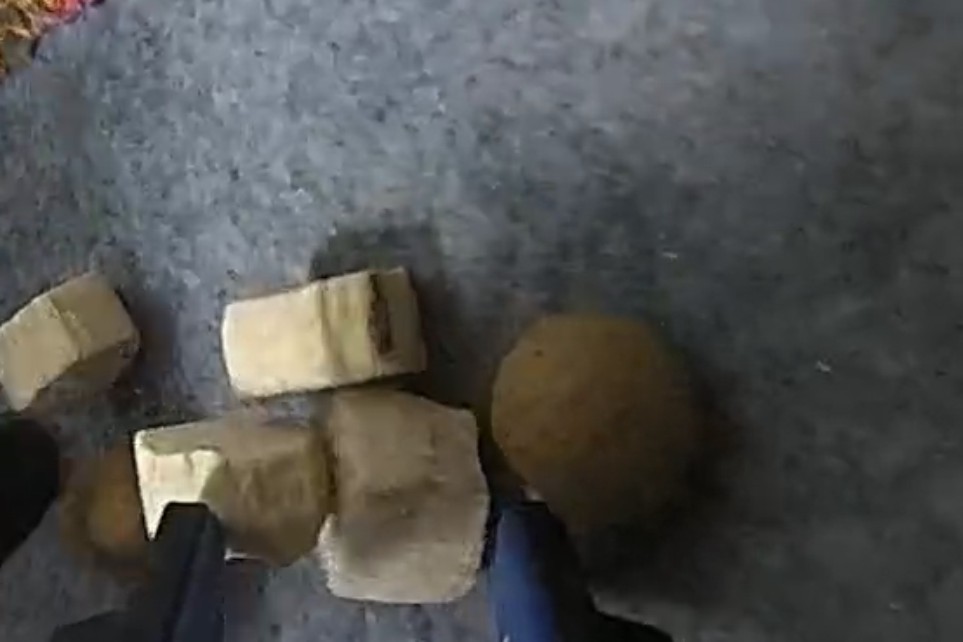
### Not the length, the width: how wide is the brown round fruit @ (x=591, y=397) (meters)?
0.025 meters

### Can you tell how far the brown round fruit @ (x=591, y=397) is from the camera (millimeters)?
108 millimeters

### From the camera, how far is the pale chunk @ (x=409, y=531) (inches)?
5.0 inches

